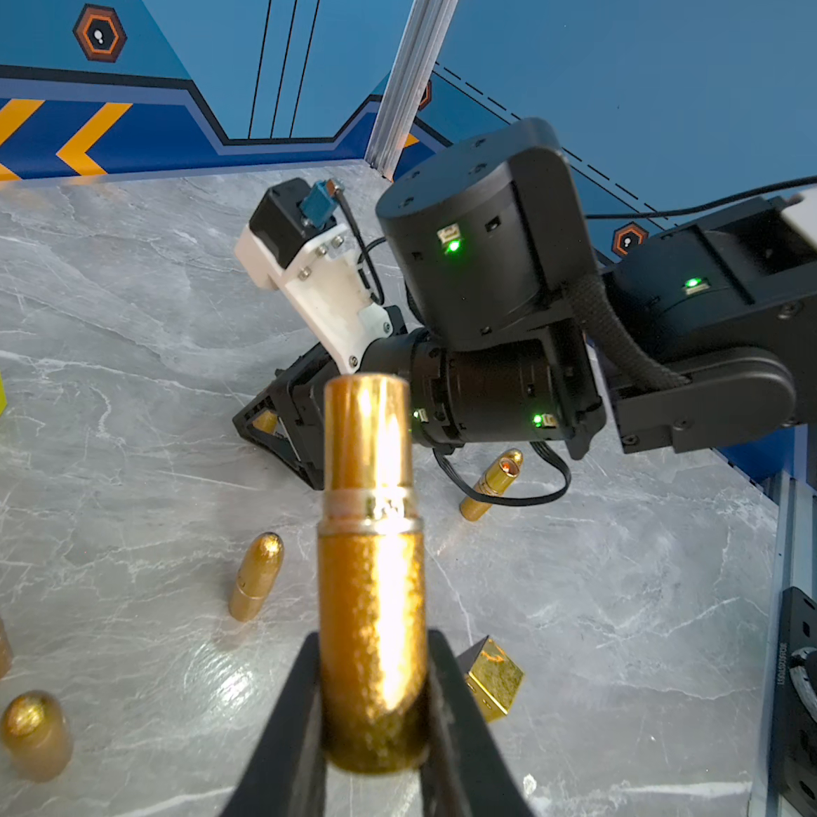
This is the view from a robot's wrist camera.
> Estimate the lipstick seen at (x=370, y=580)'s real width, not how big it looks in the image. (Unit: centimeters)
1.7 centimeters.
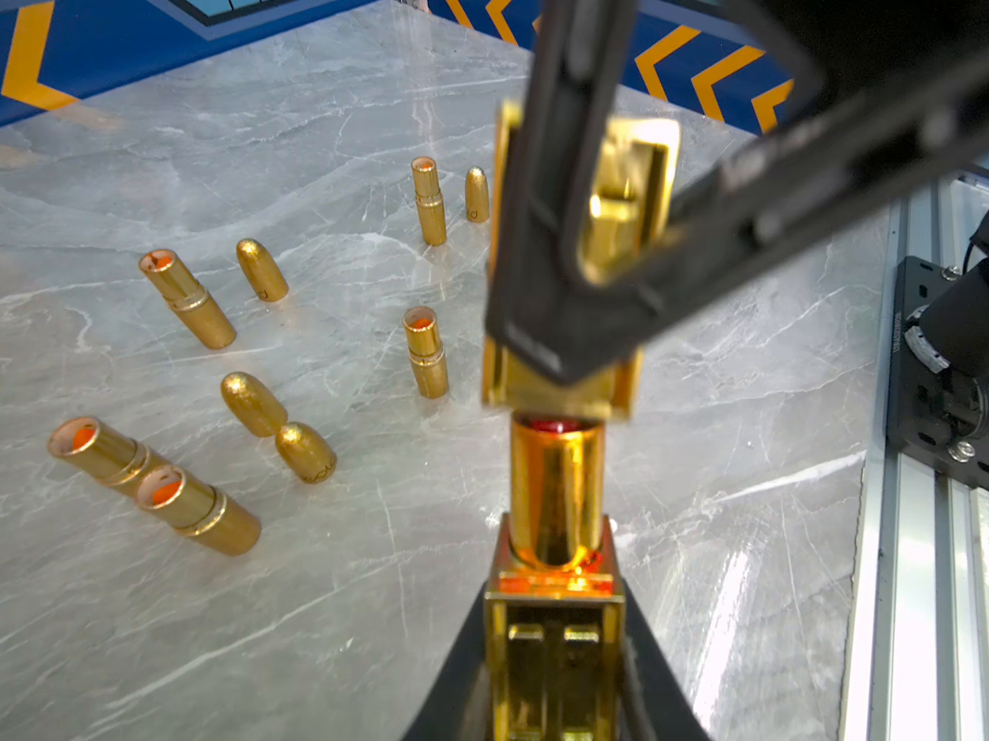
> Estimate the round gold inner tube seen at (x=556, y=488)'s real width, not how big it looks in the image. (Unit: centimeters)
1.6 centimeters.
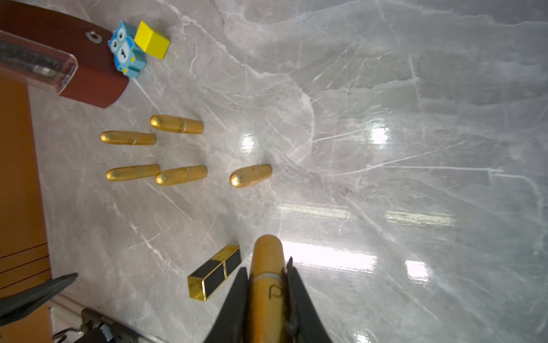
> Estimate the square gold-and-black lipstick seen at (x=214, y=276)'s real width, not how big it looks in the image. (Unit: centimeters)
3.1 centimeters.
